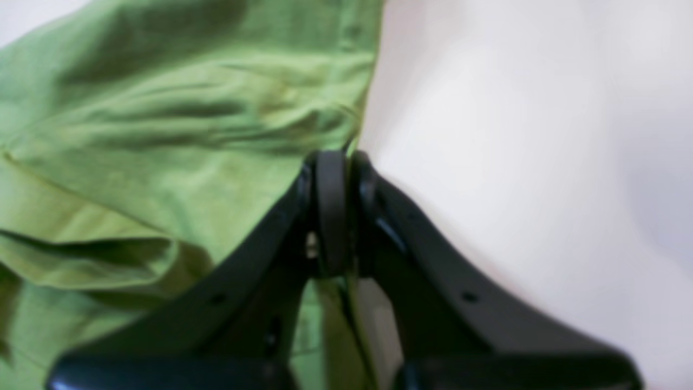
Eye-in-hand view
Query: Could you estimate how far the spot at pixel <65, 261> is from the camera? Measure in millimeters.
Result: The depth is 110 millimeters.
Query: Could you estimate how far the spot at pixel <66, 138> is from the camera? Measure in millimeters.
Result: The depth is 115 millimeters.
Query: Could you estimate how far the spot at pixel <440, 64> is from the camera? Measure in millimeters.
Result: The depth is 117 millimeters.
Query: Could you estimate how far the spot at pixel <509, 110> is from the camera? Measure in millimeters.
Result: The depth is 113 millimeters.
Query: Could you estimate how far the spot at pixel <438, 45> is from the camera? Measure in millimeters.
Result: The depth is 118 millimeters.
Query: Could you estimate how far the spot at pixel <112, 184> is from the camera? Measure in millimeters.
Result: The depth is 116 millimeters.
